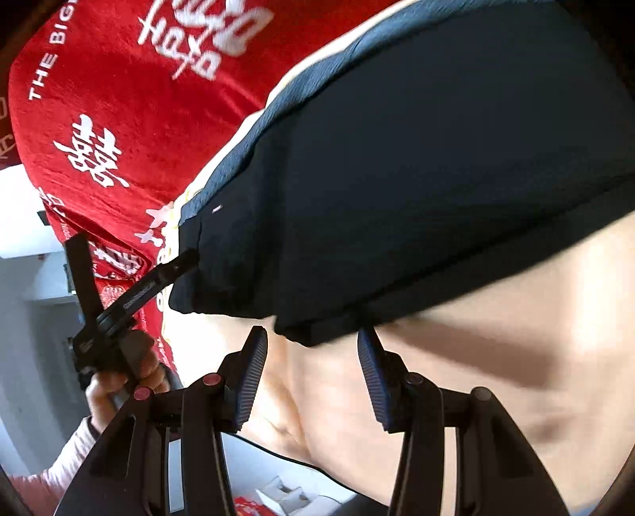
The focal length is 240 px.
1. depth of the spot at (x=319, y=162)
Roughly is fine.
The depth is 16 cm.
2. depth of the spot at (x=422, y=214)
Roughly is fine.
The depth is 12 cm.
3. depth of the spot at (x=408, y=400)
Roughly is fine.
The depth is 7 cm.
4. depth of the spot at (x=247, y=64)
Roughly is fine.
The depth is 20 cm.
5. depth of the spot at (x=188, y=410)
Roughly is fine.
The depth is 6 cm.
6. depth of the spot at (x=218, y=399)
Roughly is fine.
The depth is 7 cm.
